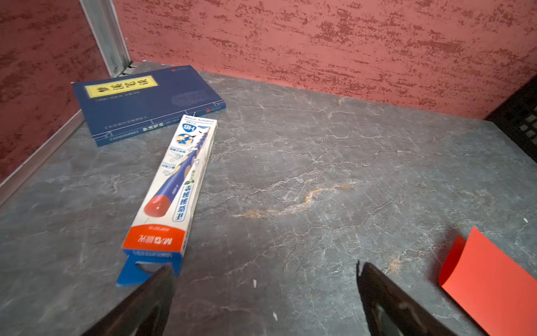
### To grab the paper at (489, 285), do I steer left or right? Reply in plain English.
In this image, the paper at (489, 285) sits on the gripper's right.

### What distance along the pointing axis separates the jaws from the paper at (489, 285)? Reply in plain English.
Projected onto the approach axis, the distance from the fingertips to the paper at (489, 285) comes to 7.0 centimeters.

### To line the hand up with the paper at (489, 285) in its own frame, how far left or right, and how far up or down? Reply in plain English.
To line the gripper up with the paper at (489, 285) in its own frame, it should move 25.1 centimeters to the right and 11.8 centimeters down.

